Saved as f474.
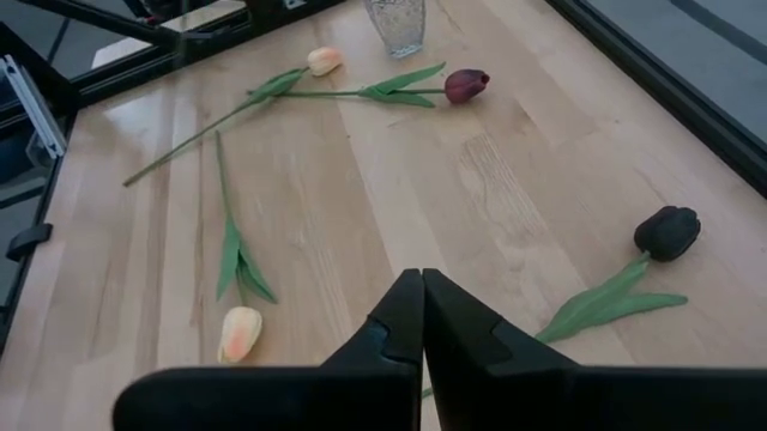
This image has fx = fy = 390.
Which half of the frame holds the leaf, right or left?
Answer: right
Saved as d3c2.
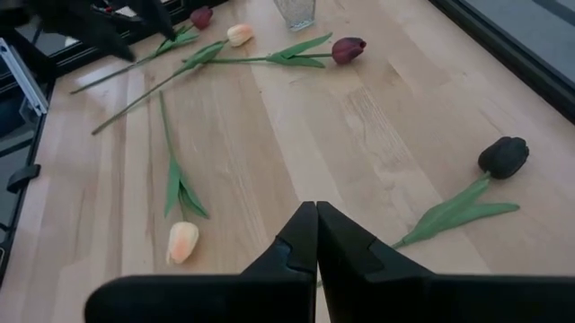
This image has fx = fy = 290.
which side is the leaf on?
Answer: right
